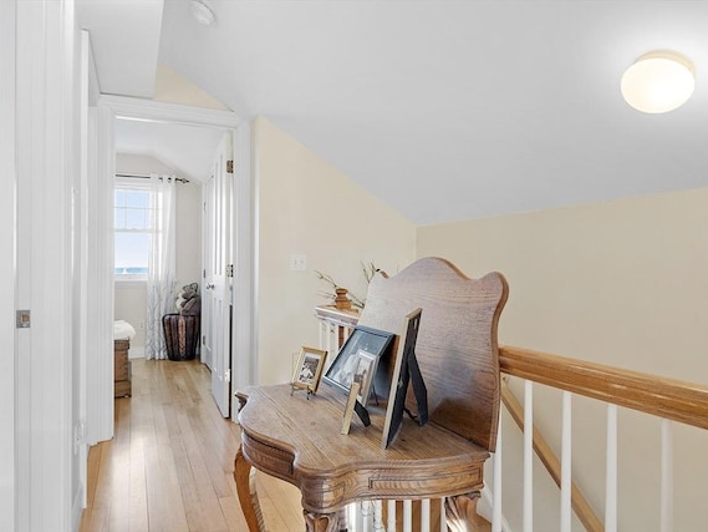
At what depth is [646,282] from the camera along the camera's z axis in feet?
7.05

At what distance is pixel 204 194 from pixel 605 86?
4653mm

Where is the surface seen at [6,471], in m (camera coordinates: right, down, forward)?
(-0.74, 0.44, 1.07)

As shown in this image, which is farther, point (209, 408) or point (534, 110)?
point (209, 408)

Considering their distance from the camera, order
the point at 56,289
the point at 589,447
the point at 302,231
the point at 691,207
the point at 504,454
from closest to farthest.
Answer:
the point at 56,289 → the point at 691,207 → the point at 589,447 → the point at 504,454 → the point at 302,231

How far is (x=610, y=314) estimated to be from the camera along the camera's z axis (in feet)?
7.51

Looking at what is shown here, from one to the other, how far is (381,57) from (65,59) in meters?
1.30

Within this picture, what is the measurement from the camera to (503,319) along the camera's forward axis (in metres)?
2.92

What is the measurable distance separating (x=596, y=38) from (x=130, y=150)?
561cm

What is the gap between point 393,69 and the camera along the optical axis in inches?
92.5

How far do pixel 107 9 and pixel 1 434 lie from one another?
1.91m

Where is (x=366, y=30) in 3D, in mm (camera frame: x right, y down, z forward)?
(56, -1053, 2240)

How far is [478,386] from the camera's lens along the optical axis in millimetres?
1105

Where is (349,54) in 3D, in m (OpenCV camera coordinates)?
(-0.02, -1.03, 2.44)

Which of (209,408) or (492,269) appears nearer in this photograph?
(492,269)

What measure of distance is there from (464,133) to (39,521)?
7.57 ft

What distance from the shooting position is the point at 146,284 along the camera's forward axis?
248 inches

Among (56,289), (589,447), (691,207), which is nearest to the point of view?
(56,289)

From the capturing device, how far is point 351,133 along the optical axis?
10.0 feet

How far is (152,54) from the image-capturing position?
2.68 metres

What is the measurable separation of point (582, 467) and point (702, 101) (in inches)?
68.0

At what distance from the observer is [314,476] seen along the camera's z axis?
0.95 m

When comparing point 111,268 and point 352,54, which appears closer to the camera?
point 352,54
